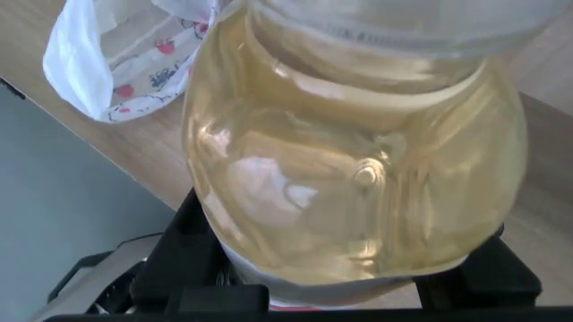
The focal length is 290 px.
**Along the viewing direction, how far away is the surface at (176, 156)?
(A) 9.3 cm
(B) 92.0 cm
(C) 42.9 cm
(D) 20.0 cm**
C

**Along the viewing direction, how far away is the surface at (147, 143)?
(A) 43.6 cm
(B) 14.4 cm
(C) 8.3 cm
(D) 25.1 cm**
A

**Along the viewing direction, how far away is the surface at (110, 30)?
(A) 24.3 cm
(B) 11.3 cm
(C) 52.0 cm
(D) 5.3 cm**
C

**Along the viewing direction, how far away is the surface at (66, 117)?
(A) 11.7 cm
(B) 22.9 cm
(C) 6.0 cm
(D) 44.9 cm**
D

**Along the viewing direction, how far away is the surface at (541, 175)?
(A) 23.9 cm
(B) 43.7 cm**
B

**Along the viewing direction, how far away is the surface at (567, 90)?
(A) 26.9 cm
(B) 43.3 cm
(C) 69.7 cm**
B

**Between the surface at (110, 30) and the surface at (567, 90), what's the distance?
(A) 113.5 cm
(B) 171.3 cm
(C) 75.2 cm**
C

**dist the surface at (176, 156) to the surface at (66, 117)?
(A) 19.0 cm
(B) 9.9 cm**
A

